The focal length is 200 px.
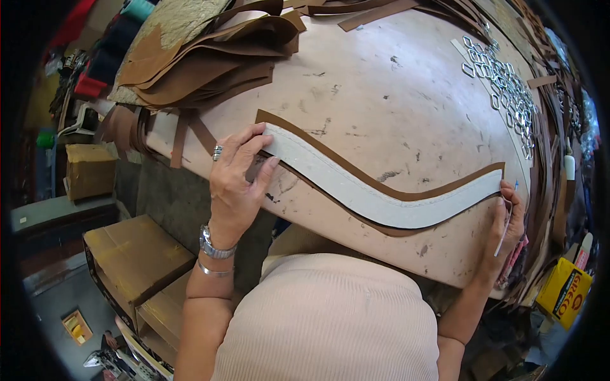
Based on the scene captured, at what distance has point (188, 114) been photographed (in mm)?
221

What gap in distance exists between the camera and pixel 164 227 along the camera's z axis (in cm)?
108.8

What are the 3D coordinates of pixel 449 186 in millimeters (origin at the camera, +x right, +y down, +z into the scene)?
(178, -8, 200)

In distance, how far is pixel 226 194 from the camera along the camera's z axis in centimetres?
17.8

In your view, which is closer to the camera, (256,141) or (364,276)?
(256,141)

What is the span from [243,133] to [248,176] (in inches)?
1.98

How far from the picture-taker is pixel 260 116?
0.215 metres

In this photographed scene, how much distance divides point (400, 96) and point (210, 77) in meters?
0.226

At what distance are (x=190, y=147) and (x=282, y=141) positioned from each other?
13.5 centimetres

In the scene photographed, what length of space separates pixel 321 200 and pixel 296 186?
0.033 metres

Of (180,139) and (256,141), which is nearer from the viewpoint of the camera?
(256,141)

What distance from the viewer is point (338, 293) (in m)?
0.202

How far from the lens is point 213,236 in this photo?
0.674 ft

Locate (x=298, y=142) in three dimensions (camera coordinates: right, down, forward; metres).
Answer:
(-0.012, -0.056, 0.214)

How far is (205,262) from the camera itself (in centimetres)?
22.9

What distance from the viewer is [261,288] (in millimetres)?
223

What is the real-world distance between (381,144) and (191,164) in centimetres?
24.7

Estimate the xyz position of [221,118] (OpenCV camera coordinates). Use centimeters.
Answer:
(-11.3, -9.5, 22.1)

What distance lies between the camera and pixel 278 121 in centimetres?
21.4

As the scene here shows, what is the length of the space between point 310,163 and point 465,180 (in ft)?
0.679
